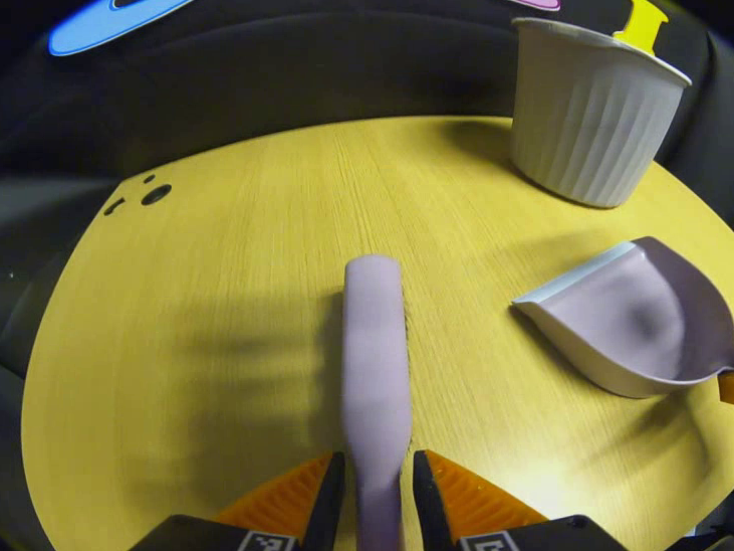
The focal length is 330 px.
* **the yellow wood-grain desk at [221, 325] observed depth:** 25 cm
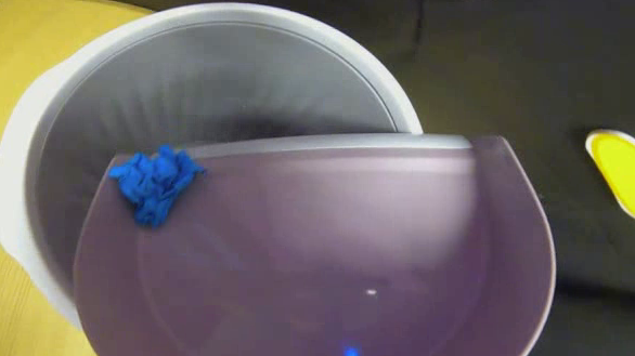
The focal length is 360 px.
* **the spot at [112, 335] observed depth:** 11 cm
